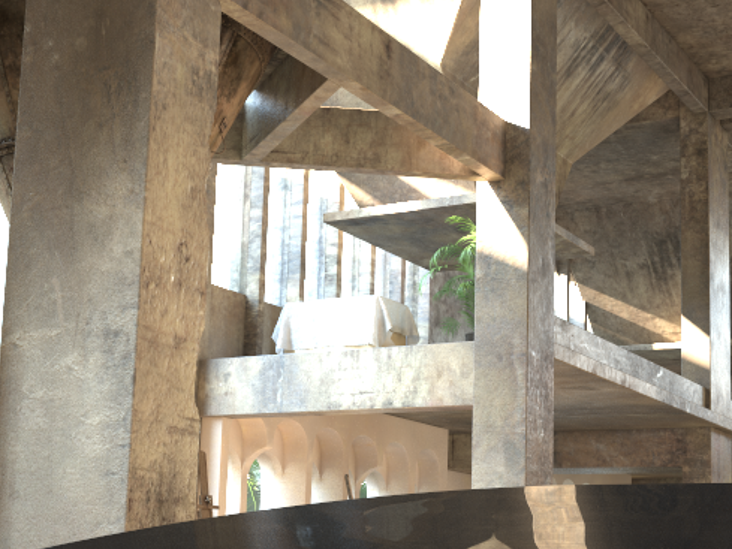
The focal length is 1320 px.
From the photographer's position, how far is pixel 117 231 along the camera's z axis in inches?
301

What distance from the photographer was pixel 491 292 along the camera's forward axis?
14045 mm

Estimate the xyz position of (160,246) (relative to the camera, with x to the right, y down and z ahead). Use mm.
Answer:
(-1198, -164, 7671)

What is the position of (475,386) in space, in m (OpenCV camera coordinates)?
(1.15, 1.19, 13.91)

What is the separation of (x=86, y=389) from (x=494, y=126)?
24.9 ft

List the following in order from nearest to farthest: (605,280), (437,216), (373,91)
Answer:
1. (373,91)
2. (437,216)
3. (605,280)

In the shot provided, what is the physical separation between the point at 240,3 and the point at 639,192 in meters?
16.3

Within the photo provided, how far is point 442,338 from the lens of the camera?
73.6ft

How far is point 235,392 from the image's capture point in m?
15.9

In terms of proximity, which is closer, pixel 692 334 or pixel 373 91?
pixel 373 91

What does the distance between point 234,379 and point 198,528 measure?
14.9 m

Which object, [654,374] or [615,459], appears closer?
[654,374]

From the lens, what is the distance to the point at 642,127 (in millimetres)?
21821

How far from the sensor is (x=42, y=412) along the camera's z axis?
302 inches

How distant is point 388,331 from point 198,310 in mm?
8332

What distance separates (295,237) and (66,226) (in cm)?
1068

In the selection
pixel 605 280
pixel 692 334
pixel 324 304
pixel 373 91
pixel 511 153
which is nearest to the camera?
pixel 373 91

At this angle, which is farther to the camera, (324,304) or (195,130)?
(324,304)

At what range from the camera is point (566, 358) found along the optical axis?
48.1 ft

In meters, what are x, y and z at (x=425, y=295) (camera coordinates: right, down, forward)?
(0.98, 0.36, 21.72)

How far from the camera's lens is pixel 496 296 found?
14.0 meters

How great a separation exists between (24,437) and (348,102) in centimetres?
1059

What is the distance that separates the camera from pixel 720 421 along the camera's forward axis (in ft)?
65.0
